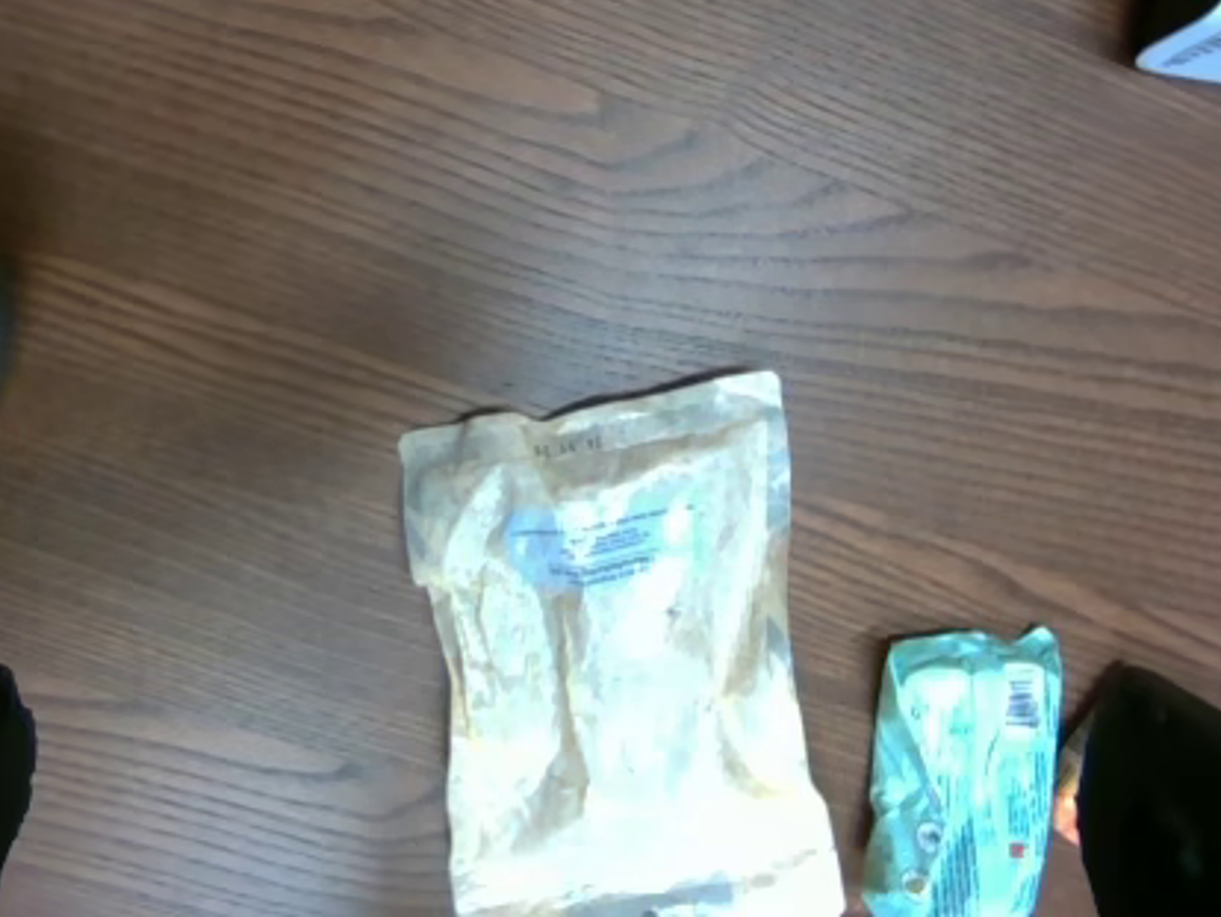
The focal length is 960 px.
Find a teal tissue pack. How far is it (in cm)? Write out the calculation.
Pixel: (971, 685)
Edge pixels: (875, 766), (1055, 779)
Size in the image = √((1055 − 875)² + (779 − 766)²) = 180 px
Actual size ≈ 7.1 cm
Depth = focal length × actual size ÷ size in the image = 960 × 7.1 ÷ 180 = 37.9 cm
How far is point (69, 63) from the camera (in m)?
0.35
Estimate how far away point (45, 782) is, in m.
0.38
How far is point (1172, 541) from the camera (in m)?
0.41
